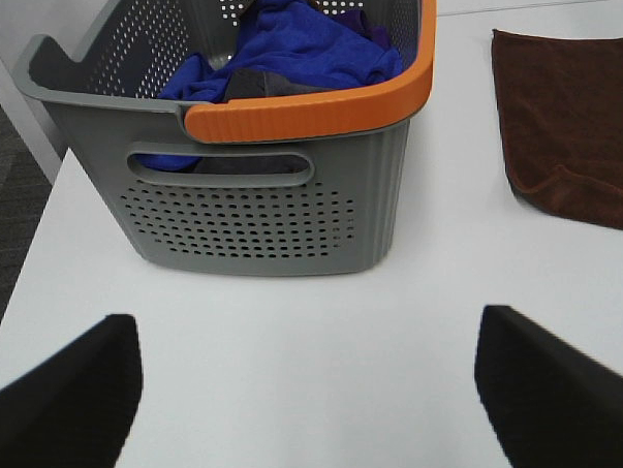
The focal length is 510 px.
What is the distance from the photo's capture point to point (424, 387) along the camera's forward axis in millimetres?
370

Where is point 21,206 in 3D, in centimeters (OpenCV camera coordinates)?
(-85.2, -8.2, 149.6)

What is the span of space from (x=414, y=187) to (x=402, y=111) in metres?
0.213

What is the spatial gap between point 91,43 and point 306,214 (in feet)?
0.727

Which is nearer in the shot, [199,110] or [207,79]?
[199,110]

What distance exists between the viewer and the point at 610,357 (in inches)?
14.76

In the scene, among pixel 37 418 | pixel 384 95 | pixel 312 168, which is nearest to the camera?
pixel 37 418

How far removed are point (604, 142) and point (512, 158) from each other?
9.5cm

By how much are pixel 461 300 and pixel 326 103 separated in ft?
0.709

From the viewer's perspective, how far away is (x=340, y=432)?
35.4cm

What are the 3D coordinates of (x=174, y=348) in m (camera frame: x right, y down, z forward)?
(-0.107, 0.089, 0.402)

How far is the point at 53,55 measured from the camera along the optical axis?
347 mm

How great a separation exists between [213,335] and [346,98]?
225 mm

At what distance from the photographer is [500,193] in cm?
48.1

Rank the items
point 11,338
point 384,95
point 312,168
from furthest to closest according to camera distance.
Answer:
point 11,338, point 312,168, point 384,95

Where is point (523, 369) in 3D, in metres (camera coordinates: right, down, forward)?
(0.041, 0.026, 0.101)

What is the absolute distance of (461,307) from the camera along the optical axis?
16.09 inches

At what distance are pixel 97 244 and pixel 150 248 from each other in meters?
0.082

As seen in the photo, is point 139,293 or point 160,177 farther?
point 139,293

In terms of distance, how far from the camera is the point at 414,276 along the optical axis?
42.9cm

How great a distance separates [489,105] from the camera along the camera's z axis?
1.848 ft

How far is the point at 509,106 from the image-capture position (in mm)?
557
